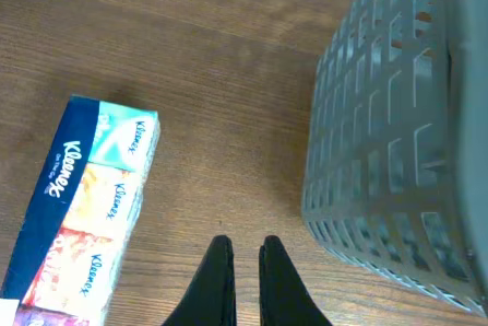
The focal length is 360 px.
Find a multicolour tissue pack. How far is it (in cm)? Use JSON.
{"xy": [83, 210], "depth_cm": 26.9}
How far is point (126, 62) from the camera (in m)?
0.370
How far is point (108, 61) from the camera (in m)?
0.366
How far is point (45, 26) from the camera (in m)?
0.360
